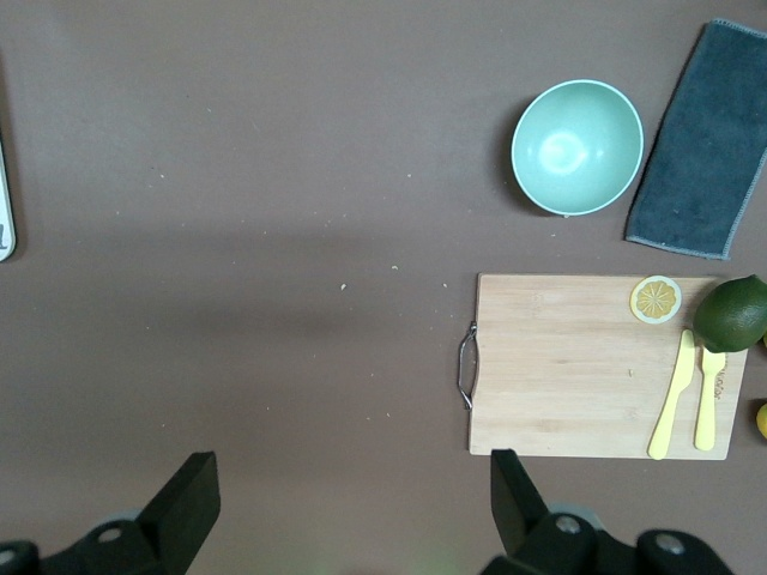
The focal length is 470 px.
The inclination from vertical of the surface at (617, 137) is 41°.
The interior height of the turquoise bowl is 4 centimeters.
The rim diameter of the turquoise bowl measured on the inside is 12 centimeters.
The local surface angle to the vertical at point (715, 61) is 88°.
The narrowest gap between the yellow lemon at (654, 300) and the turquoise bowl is 11 centimeters.
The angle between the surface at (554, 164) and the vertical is 85°.
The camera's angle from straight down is 13°.
